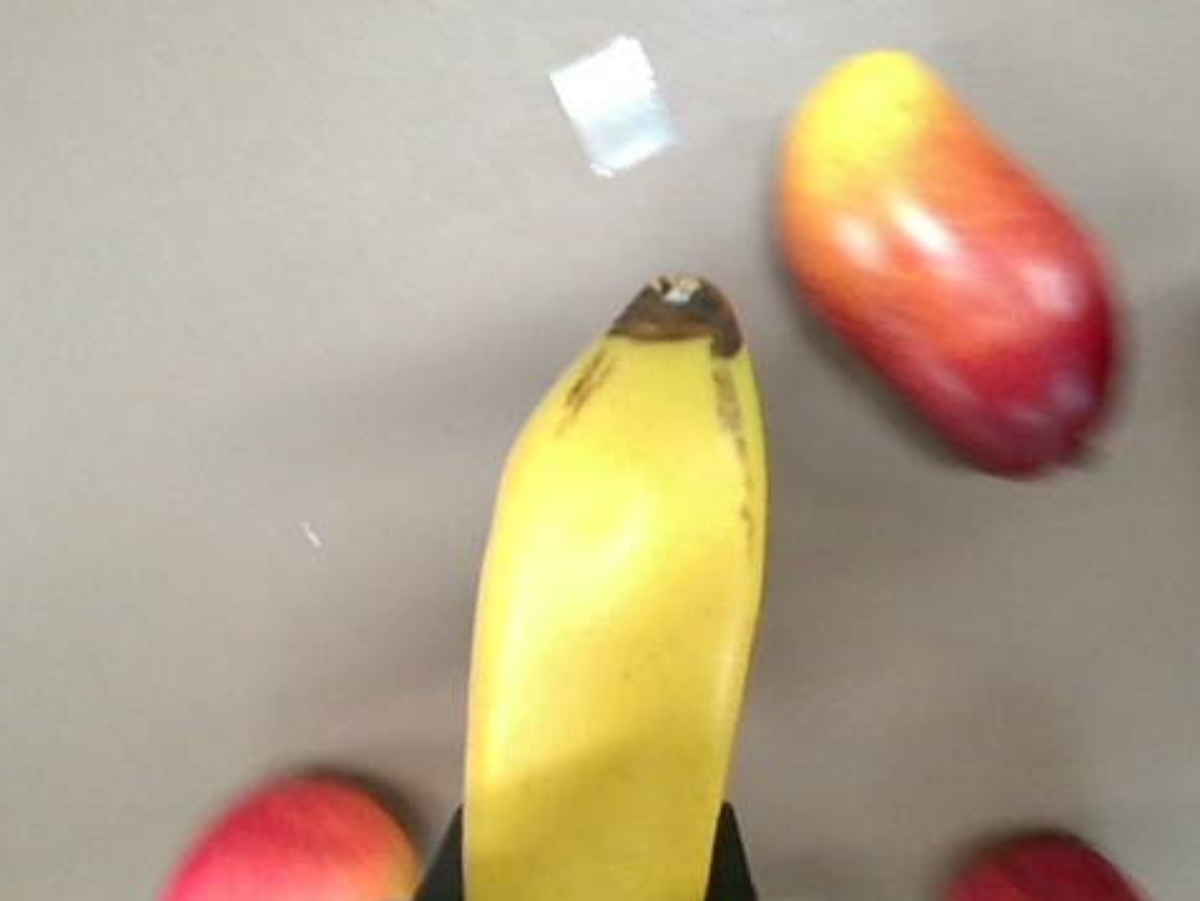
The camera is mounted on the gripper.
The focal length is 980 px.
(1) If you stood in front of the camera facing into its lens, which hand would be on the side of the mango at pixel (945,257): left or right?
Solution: left
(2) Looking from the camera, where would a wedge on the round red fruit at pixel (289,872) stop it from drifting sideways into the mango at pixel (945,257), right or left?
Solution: right
